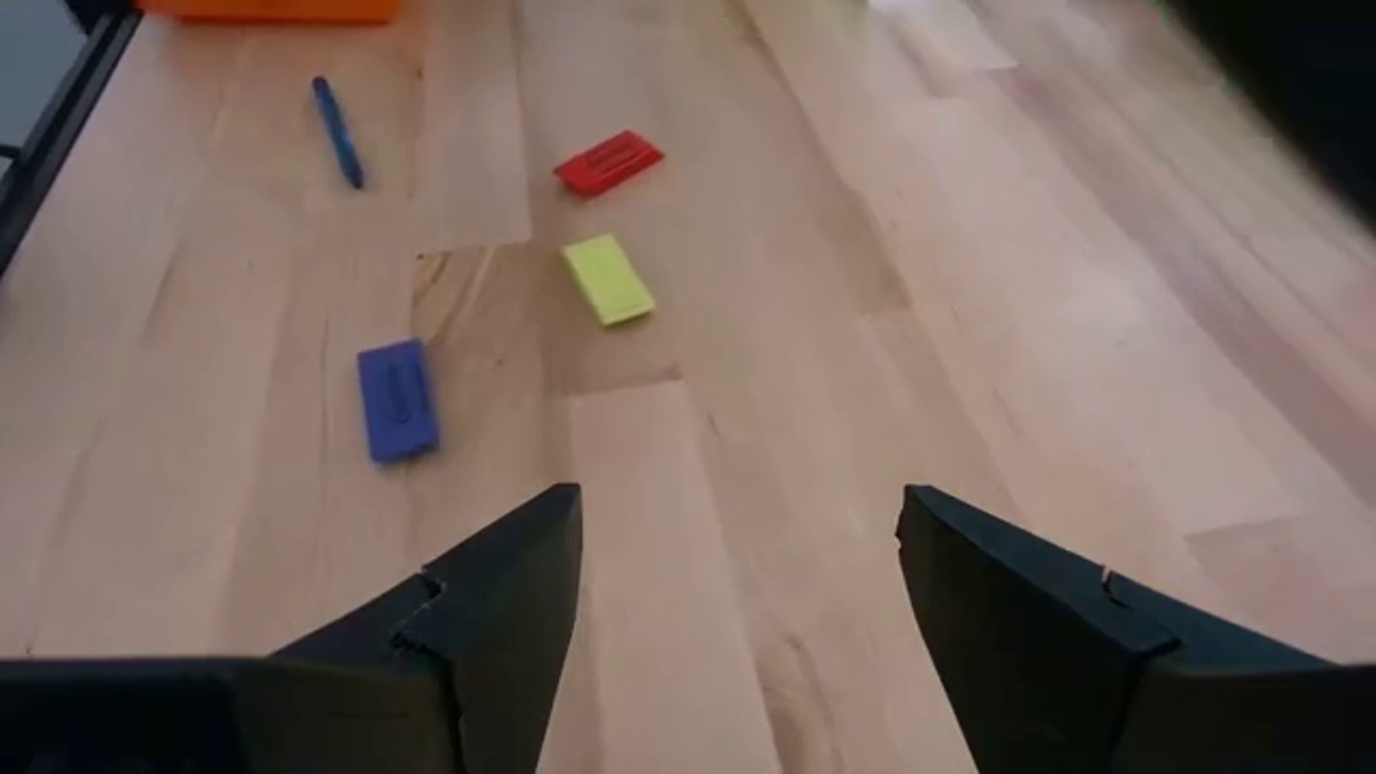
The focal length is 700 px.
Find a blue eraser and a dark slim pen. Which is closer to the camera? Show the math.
Blue eraser: pixel (394, 379), depth ≈ 22.9 cm
Dark slim pen: pixel (351, 168), depth ≈ 29.8 cm
Depths: 22.9 < 29.8
Closer: blue eraser
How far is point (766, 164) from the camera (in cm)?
31.7
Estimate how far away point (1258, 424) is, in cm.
23.9
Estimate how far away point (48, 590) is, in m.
0.188
